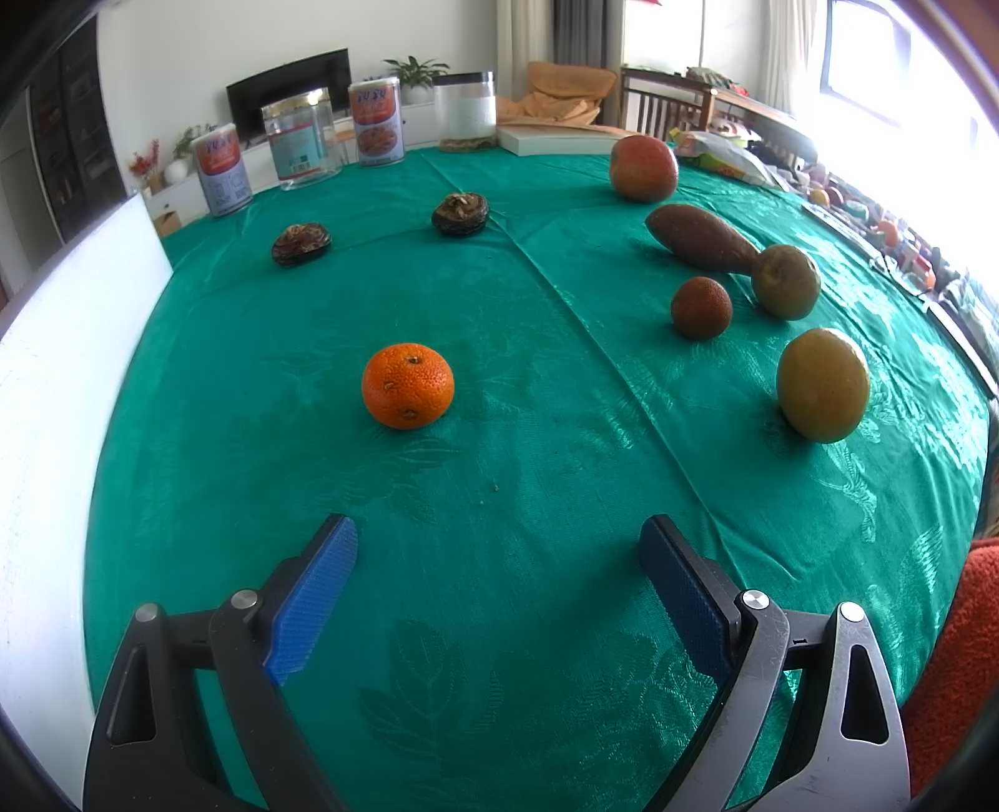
[request] From the camera's viewpoint, would 'go right of the brown sweet potato' be a good hint for finding the small orange near (407, 385)?
[reply] no
[request] Starting at the small orange near (407, 385) and applying the offset to the brown sweet potato twice, on which side of the brown sweet potato do you land, right or left?
[reply] right
[request] If a function returns true when its first argument is farther from the camera, does `check(the oval reddish fruit near (643, 165), the small orange near (407, 385))` return true?
[reply] yes
